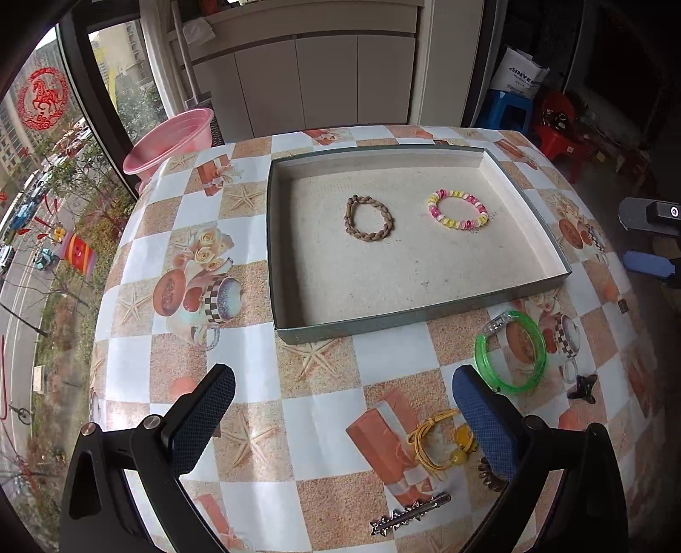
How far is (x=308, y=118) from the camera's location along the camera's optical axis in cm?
117.7

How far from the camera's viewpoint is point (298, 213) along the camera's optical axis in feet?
0.88

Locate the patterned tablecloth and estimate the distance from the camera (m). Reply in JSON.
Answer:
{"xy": [238, 306], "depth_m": 0.223}

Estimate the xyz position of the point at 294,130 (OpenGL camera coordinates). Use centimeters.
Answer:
(-26.8, 88.3, -123.7)

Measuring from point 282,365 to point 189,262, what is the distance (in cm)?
14.9

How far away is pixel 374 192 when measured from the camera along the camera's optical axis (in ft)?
0.93

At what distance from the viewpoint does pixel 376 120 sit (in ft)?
4.06

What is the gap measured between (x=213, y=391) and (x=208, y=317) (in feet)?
0.48

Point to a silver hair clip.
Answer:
[410, 514]

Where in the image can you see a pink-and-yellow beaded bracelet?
(458, 209)

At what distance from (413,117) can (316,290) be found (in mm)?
1413

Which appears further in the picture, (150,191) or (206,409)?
(150,191)

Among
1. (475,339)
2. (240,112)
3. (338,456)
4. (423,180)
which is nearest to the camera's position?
(338,456)

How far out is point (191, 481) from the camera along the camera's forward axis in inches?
5.61

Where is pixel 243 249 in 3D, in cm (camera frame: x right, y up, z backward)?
(-10.2, 4.3, -25.2)

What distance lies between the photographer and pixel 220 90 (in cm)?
90.0

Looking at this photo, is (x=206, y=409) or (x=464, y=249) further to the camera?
(x=464, y=249)

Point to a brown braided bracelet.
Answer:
[369,219]

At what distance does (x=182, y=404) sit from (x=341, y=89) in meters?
1.43

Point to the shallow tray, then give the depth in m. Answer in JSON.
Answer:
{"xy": [425, 317], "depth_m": 0.201}

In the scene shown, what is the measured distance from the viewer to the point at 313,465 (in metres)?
0.16

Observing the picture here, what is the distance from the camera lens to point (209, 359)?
0.641ft
